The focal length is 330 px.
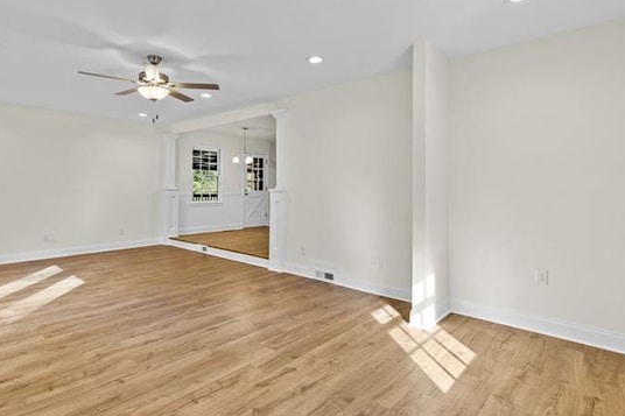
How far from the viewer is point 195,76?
154 inches

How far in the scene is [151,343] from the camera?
269 centimetres

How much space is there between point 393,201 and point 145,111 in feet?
15.1

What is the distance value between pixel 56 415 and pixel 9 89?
4.66 metres

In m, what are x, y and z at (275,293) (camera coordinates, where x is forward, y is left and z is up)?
(4.05, 0.45, -1.02)

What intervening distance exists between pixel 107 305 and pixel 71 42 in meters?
2.63

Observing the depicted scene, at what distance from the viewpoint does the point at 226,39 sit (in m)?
2.97

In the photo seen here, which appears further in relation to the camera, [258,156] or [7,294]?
[258,156]

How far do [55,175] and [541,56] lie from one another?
23.3 ft

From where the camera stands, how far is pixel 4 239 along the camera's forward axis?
5.16 m

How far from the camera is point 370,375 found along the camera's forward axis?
7.57 feet

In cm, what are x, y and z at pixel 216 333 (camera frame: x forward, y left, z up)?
(289, 84, -109)

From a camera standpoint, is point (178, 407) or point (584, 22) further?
point (584, 22)

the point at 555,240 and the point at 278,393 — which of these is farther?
the point at 555,240

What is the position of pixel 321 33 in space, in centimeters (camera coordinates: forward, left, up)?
(291, -7, 154)

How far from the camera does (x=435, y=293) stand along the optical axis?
3.24 metres

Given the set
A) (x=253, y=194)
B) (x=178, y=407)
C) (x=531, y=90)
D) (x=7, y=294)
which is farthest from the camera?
(x=253, y=194)

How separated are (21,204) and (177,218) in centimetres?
277

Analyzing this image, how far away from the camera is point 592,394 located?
7.09 ft

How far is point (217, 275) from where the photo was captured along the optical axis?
482 centimetres

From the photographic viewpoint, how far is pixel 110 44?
2972 mm

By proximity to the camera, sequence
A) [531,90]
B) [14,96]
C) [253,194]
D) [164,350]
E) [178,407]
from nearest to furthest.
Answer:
[178,407] < [164,350] < [531,90] < [14,96] < [253,194]

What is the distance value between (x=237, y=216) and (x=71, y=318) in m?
6.06
